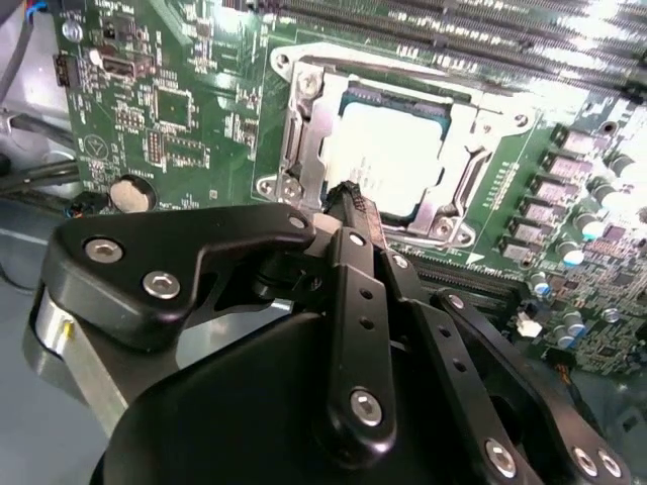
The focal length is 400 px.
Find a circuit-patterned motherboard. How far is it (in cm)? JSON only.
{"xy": [486, 118], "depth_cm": 15.0}
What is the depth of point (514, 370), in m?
0.101
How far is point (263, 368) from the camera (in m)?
0.072
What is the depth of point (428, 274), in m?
0.198
